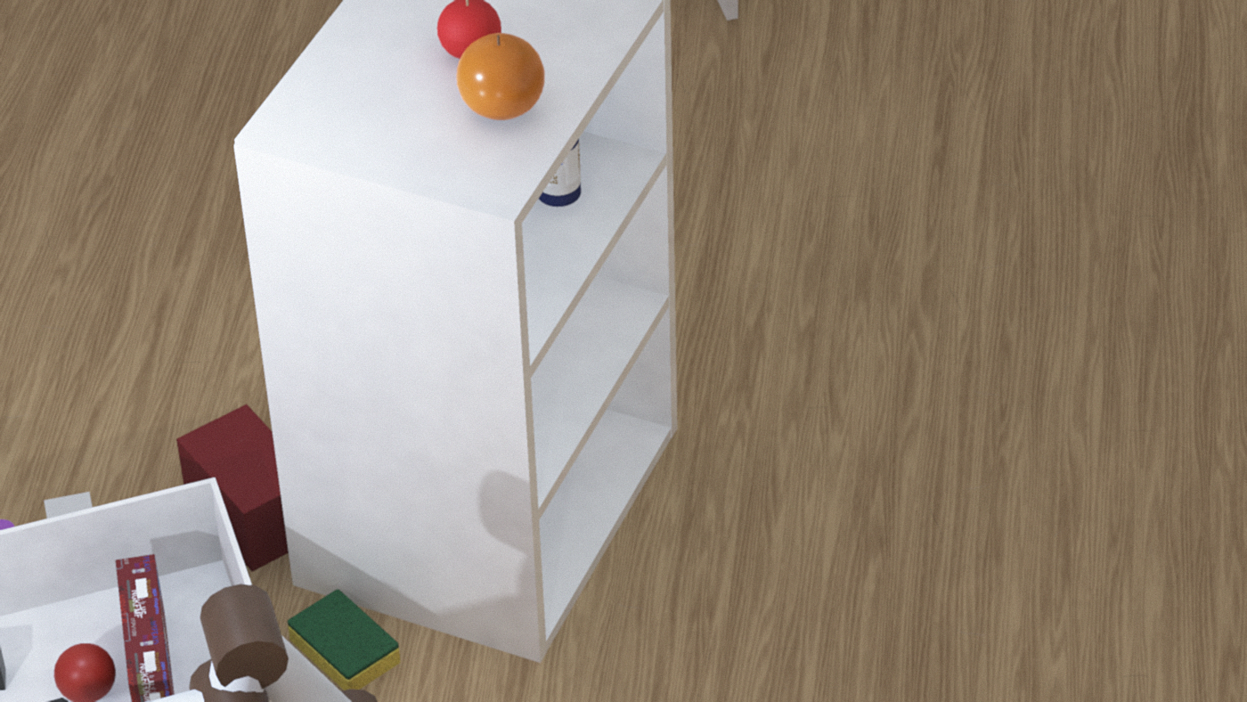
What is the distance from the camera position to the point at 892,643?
344.6 centimetres

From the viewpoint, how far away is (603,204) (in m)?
3.331

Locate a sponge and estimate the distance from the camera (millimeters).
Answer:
[344,641], 3425 millimeters

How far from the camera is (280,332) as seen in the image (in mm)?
3259

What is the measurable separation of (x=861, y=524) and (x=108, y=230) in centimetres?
97.8

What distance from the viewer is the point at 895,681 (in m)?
3.410

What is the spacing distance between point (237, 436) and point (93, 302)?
1.235ft

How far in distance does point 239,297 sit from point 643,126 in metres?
0.673

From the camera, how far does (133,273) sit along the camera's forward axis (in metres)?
3.876

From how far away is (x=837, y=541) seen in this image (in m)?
3.550

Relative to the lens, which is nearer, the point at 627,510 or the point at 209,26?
the point at 627,510

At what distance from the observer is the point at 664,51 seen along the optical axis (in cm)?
329.5

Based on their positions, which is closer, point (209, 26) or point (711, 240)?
point (711, 240)

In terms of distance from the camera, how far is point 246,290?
3.850 m

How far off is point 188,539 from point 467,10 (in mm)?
694

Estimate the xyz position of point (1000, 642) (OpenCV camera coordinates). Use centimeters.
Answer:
(38.3, 29.6, 344.4)

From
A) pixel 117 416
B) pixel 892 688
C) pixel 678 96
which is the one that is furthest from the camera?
pixel 678 96

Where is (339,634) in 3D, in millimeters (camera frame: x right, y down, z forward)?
(-287, 287, 3432)
